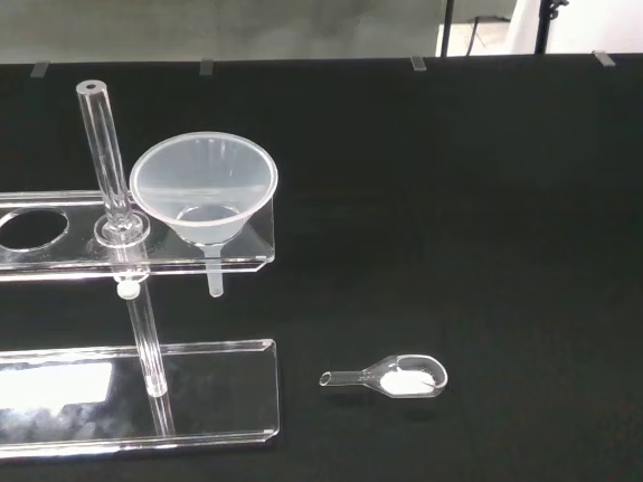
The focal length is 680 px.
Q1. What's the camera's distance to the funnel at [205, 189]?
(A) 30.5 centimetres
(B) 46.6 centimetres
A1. B

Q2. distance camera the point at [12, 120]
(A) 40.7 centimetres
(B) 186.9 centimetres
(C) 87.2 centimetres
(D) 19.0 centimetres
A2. C

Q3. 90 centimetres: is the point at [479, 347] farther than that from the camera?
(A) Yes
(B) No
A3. B

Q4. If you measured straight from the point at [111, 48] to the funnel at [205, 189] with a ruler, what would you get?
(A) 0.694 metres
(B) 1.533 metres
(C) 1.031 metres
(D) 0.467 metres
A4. C

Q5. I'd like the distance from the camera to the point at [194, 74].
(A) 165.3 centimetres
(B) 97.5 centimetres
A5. B

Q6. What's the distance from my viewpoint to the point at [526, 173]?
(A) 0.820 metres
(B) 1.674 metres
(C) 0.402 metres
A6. A

